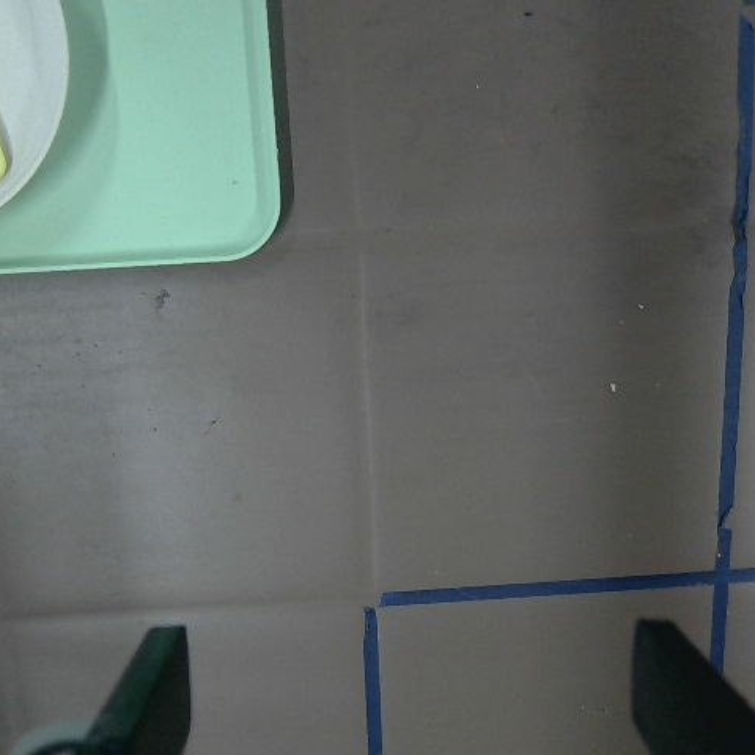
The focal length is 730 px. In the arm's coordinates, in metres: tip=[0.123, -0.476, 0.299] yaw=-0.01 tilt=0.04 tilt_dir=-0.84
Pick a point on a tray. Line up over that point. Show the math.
Tray: at (158, 173)
Where the gripper would land: (361, 408)
Error right in the image ≈ -0.114 m
Error up in the image ≈ 0.144 m
Image right, in the arm's axes = (cos(yaw), sin(yaw)) = (cos(-0.01), sin(-0.01)) = (1.000, -0.010)
Image up, in the arm's axes = (-sin(yaw), cos(yaw)) = (0.010, 1.000)
Move = error right × image right + error up × image up = -0.114 × (1.000, -0.010) + 0.144 × (0.010, 1.000) = (-0.113, 0.145) m
Target = tip + move = (0.123, -0.476) + (-0.113, 0.145) = (0.010, -0.331) m
Length of the move = √((-0.113)² + 0.145²) = 0.184 m
Lined up before moving (within 0.02 m)? 0.184 ≥ 0.02, so no
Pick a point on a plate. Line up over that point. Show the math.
Plate: at (14, 46)
Where the gripper would land: (361, 408)
Error right in the image ≈ -0.188 m
Error up in the image ≈ 0.214 m
Image right, in the arm's axes = (cos(yaw), sin(yaw)) = (cos(-0.01), sin(-0.01)) = (1.000, -0.010)
Image up, in the arm's axes = (-sin(yaw), cos(yaw)) = (0.010, 1.000)
Move = error right × image right + error up × image up = -0.188 × (1.000, -0.010) + 0.214 × (0.010, 1.000) = (-0.186, 0.216) m
Target = tip + move = (0.123, -0.476) + (-0.186, 0.216) = (-0.063, -0.260) m
Length of the move = √((-0.186)² + 0.216²) = 0.285 m
Lined up before moving (within 0.02 m)? 0.285 ≥ 0.02, so no
